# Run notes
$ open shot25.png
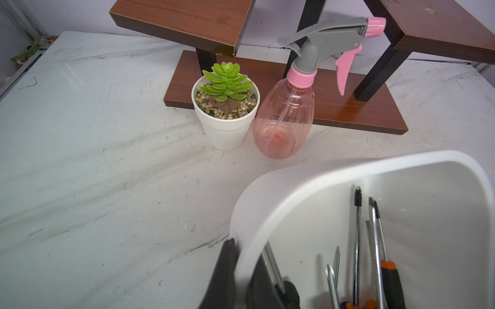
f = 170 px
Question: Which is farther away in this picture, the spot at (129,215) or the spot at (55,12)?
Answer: Looks like the spot at (55,12).

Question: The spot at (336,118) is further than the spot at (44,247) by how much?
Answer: I'd say 0.138 meters.

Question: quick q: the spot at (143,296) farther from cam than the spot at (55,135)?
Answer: No

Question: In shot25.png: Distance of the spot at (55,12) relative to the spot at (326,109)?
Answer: They're about 0.651 meters apart.

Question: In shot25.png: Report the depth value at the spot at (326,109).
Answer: Looks like 0.354 meters.

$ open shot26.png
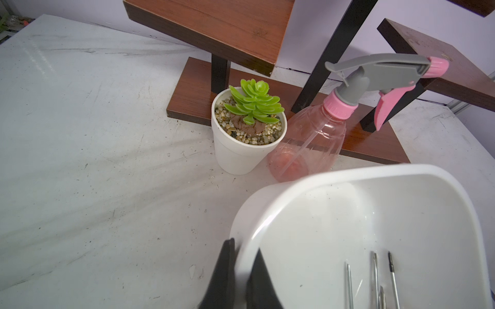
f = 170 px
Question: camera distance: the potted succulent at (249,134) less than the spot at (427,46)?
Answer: Yes

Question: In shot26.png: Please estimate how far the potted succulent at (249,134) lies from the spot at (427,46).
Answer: 0.308 meters or so.

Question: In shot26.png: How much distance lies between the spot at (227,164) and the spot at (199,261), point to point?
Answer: Looks like 0.110 meters.

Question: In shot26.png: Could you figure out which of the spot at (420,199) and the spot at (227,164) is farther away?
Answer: My answer is the spot at (227,164).

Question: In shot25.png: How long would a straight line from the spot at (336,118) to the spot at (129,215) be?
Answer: ~0.385 meters

